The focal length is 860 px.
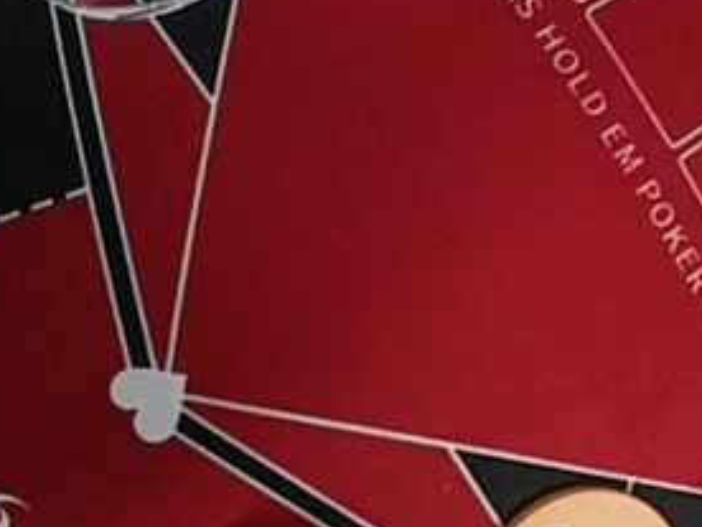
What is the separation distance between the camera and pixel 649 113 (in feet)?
0.587

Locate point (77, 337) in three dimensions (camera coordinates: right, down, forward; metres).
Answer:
(-0.056, 0.014, 0.170)

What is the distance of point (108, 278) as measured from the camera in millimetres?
171

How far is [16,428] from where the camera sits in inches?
6.65

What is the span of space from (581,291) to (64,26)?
4.78 inches

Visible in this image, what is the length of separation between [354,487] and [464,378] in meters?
0.032

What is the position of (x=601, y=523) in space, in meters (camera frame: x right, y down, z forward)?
(0.055, 0.055, 0.175)

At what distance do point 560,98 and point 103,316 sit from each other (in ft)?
0.346

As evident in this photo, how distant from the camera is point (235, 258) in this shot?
172mm

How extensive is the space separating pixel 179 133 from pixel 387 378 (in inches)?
2.58

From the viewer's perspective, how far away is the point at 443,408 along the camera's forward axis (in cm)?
17.6

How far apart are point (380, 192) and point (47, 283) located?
0.071m

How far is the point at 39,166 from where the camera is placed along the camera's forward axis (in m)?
0.169

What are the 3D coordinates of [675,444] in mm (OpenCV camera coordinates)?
(73, 38, 180)

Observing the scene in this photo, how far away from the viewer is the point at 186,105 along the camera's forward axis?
0.563ft

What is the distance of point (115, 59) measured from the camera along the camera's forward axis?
17.1cm

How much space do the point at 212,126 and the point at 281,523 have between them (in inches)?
3.28

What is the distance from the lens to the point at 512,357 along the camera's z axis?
0.177 meters
